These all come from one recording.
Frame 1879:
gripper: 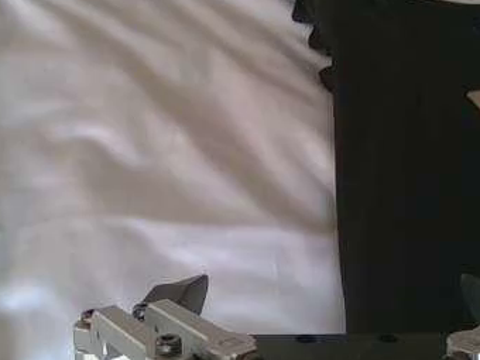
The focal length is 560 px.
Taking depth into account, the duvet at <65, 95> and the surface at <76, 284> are 14.9 cm apart.
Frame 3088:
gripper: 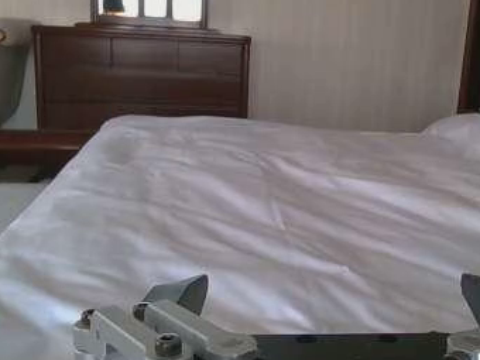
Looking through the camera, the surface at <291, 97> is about 370.7 cm away.
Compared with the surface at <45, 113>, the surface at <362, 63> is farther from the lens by 56.3 cm.
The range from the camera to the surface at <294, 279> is 67.6 cm.
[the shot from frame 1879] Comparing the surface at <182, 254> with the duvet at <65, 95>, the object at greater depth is the duvet at <65, 95>.
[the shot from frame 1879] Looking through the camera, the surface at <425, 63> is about 46.1 cm away.
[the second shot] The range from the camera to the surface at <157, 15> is 346.6 cm.
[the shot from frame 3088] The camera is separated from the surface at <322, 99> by 372.4 cm.
